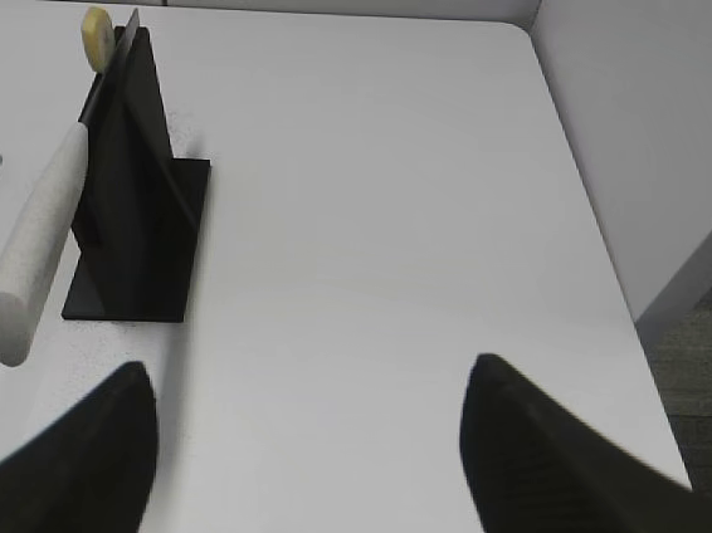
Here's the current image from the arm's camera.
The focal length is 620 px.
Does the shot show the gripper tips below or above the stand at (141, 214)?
In the shot, the gripper tips are below the stand at (141, 214).
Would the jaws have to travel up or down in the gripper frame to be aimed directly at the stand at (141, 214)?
In gripper coordinates, the vertical direction toward the stand at (141, 214) is down.
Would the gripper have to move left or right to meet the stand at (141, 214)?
Compared with the jaws, the stand at (141, 214) is off to the left.
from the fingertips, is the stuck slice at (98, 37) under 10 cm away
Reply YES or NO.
NO
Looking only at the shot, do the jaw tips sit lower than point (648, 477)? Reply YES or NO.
NO.
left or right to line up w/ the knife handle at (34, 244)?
To line up with the knife handle at (34, 244), the gripper must shift left.
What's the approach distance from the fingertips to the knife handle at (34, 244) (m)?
The knife handle at (34, 244) lies ahead of the gripper tips, along the gripper axis, by 0.139 m.
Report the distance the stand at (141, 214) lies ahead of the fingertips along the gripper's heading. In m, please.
The approach-axis offset between the TCP and the stand at (141, 214) is 0.287 m.
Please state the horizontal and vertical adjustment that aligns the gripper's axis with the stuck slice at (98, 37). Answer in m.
The sideways and vertical offset from the gripper's axis to the stuck slice at (98, 37) is 0.115 m left and 0.052 m up.
